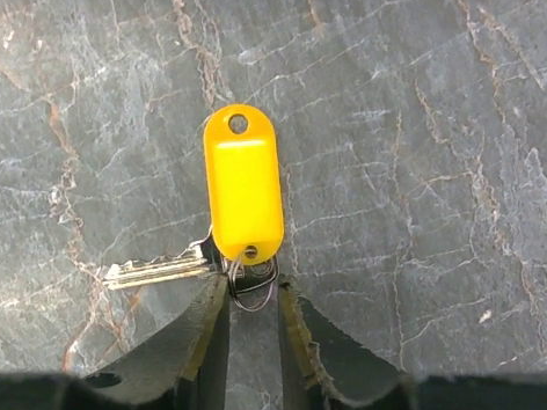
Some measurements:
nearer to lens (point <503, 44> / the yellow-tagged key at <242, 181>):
yellow-tagged key at <242, 181>
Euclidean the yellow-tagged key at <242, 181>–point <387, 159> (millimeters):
51
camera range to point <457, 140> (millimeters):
170
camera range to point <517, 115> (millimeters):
174
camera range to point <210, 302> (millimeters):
118
